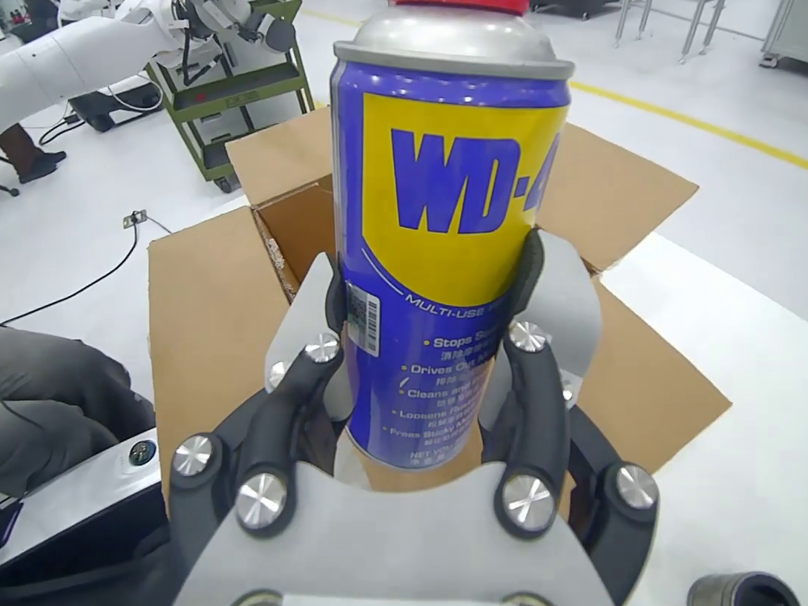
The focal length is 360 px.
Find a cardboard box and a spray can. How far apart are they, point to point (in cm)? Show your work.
Cardboard box: at (224, 278), depth ≈ 34.0 cm
Spray can: at (451, 99), depth ≈ 7.2 cm
Offset across the image ≈ 19.6 cm
Depth offset = 34.0 - 7.2 = 26.8 cm
Straight-line distance = √(offset across the image² + depth offset²) = √(19.6² + 26.8²) = 33.2 cm
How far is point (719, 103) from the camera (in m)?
2.10
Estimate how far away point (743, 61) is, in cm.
252.2
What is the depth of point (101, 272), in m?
1.49
